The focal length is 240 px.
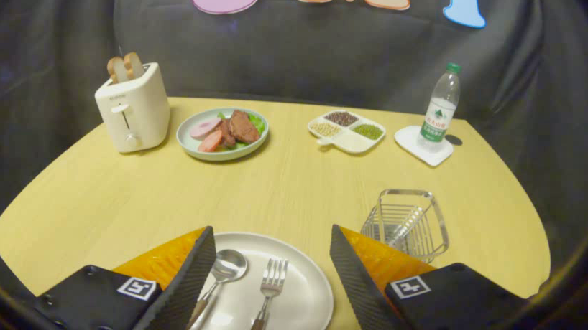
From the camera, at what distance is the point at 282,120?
0.592m

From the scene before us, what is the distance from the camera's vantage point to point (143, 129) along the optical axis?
0.433 metres

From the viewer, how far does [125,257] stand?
26.0 centimetres

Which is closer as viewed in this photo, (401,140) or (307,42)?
(401,140)

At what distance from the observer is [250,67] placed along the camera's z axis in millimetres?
665

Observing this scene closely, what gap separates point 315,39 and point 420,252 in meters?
0.638

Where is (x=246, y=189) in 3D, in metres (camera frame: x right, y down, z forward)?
(-0.082, 0.051, 0.402)

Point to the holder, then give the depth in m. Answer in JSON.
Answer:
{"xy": [407, 224], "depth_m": 0.312}

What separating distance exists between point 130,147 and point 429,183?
2.136ft

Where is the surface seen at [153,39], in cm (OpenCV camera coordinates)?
(-49.1, -49.1, 60.1)

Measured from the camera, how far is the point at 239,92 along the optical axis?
2.402ft

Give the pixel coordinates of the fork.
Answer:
[262, 314]

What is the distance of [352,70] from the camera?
24.90 inches

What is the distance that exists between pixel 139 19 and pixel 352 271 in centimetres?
96.6

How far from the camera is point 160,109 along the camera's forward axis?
0.484 metres

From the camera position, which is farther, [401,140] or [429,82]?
[429,82]

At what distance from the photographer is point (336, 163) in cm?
46.0

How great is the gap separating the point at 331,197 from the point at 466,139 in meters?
0.454

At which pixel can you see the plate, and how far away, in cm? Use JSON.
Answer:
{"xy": [302, 294], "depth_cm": 24.6}

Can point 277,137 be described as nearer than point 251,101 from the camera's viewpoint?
Yes
